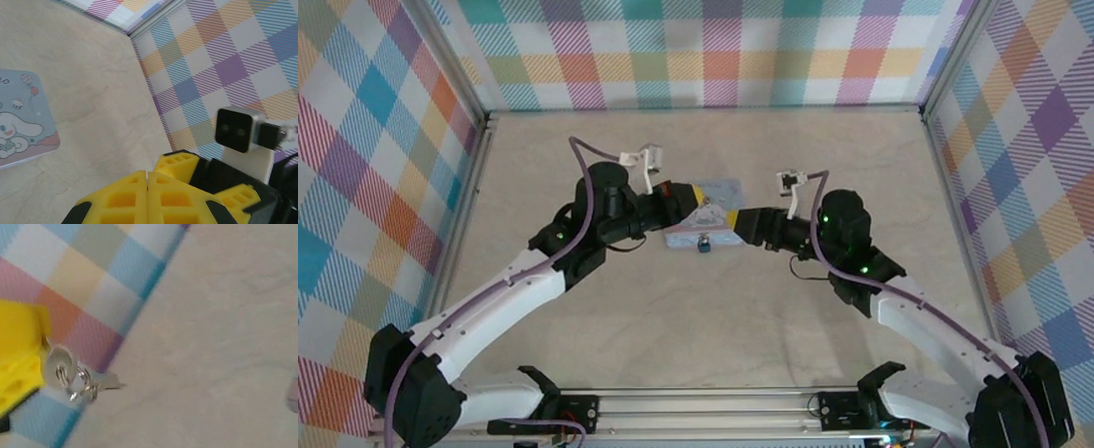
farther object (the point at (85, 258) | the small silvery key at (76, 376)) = The point at (85, 258)
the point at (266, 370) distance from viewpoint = 43.8 centimetres
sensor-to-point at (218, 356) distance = 51.1 centimetres
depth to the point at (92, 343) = 79.5 centimetres
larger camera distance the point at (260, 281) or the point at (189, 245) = The point at (189, 245)
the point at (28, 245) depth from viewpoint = 71.8 centimetres
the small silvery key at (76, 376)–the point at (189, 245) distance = 64.9 centimetres
